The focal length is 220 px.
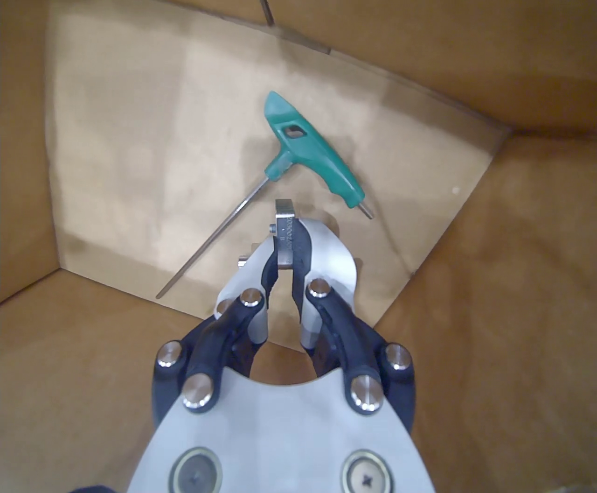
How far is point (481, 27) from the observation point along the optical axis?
56 millimetres

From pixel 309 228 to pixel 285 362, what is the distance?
142mm

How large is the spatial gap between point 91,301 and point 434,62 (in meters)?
0.272

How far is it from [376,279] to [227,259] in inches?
4.48

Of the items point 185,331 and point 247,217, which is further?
point 185,331

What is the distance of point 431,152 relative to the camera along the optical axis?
126 mm

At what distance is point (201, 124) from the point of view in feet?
0.431

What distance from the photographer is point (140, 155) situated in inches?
5.59

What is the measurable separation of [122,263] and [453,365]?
0.781 ft

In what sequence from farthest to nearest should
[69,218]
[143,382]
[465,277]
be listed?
[69,218]
[143,382]
[465,277]

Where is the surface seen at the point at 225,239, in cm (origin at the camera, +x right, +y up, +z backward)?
(-4.9, -0.2, -16.3)

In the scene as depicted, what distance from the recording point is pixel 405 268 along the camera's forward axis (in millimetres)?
160

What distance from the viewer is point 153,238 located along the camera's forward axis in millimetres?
168

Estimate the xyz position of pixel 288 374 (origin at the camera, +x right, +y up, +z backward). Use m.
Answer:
(-0.002, -0.114, -0.180)

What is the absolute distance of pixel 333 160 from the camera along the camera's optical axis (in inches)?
4.75

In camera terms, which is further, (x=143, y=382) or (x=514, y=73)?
(x=143, y=382)

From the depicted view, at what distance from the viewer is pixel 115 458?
102 millimetres

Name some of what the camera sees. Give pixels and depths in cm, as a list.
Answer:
- green T-handle hex key (308, 149): 11.9 cm
- box floor (141, 141): 13.8 cm
